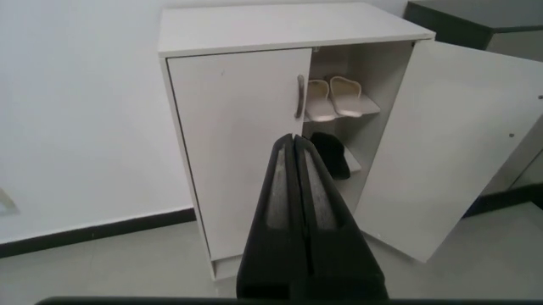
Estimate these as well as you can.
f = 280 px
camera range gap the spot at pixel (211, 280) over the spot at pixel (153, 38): 10.5 in.
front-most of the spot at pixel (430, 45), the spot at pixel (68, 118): The spot at pixel (430, 45).
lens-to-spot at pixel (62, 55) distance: 22.9 in.
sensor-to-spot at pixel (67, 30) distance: 21.9 in.
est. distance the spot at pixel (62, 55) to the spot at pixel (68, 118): 6.1 in.
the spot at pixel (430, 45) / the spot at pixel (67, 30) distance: 27.8 in.
